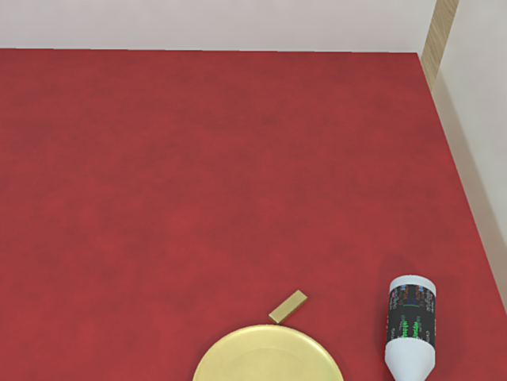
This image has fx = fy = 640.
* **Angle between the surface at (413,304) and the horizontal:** 6 deg
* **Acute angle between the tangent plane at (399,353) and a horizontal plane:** 46 deg
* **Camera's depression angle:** 47 deg
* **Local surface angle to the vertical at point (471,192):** 0 deg
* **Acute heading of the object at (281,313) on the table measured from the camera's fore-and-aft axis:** 43 deg
